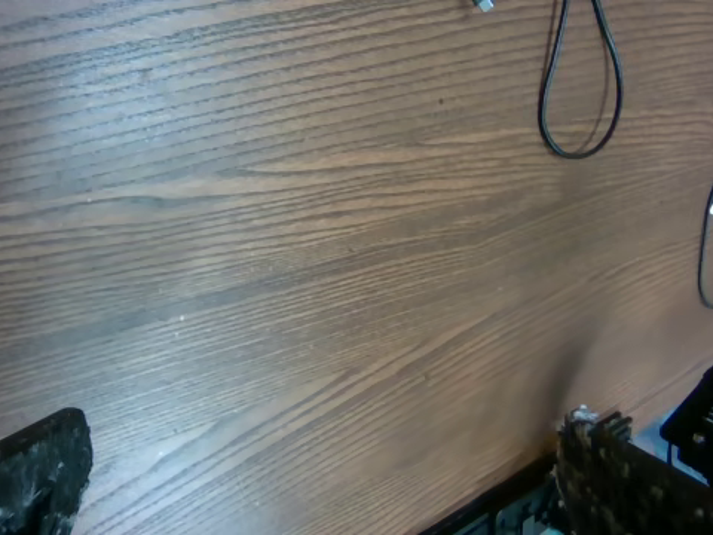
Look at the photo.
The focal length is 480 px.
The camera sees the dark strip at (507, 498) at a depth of 0.51 m.
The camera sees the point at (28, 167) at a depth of 0.23 m.
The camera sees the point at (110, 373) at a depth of 0.28 m.
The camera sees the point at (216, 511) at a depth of 0.34 m.
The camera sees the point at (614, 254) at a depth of 0.54 m.
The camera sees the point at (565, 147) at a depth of 0.45 m.
